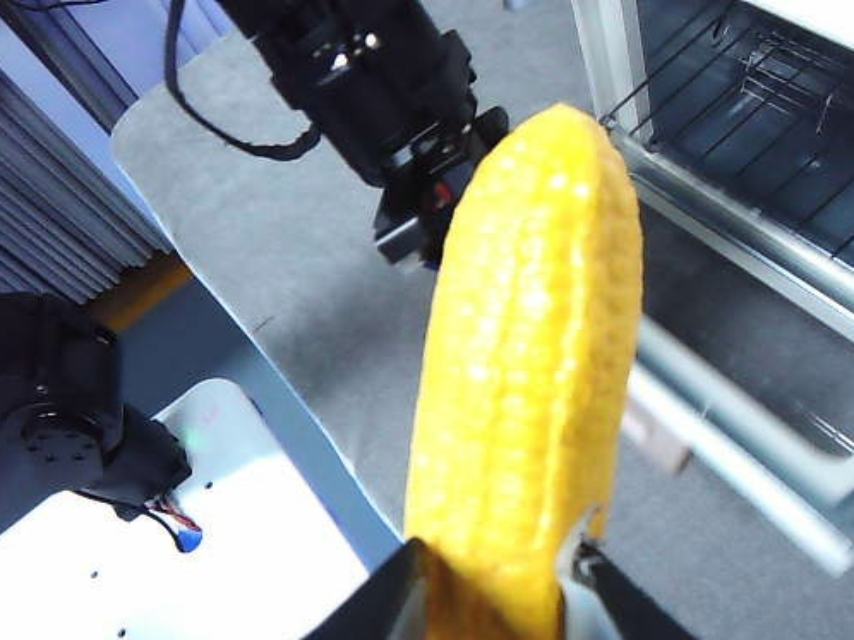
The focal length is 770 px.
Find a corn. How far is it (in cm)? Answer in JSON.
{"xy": [530, 342], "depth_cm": 11.7}
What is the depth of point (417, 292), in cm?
56.0
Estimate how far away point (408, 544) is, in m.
0.125
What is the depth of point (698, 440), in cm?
39.6
